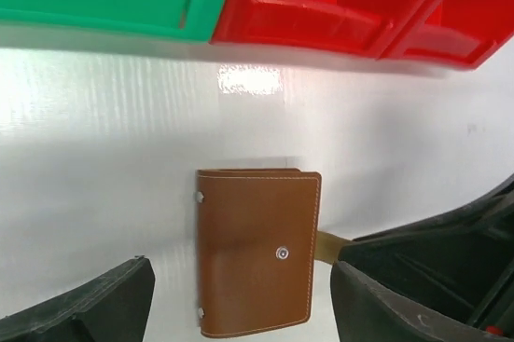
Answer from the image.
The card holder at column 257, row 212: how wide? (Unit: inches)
around 3.0 in
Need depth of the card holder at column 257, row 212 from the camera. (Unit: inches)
around 8.7 in
